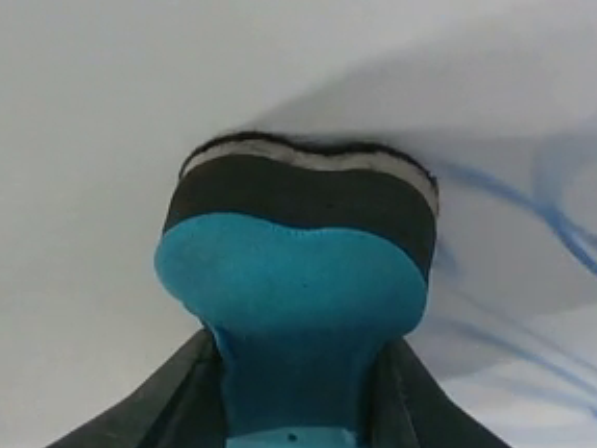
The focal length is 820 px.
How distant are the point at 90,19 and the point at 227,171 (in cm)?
2.6

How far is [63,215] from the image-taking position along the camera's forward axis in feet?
0.412

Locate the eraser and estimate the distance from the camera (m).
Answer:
(296, 280), 0.107 m

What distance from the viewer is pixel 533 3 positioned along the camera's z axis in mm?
99

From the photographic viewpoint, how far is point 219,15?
105 mm

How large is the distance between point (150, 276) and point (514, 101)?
64 millimetres

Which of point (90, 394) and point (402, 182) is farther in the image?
point (90, 394)

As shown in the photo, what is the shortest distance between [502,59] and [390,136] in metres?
0.018

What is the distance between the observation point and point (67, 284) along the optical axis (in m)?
0.136

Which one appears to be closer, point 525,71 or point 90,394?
point 525,71

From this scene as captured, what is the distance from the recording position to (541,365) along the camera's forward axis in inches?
5.58

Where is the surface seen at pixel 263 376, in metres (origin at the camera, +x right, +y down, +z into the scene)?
(-0.005, 0.022, 0.117)

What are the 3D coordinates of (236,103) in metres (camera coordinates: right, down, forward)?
(-0.008, -0.016, 0.112)

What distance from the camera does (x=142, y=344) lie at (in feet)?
0.474

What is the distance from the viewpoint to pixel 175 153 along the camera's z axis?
0.388 ft

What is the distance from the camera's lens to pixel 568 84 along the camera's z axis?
0.106 metres

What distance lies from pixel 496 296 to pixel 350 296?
0.035m
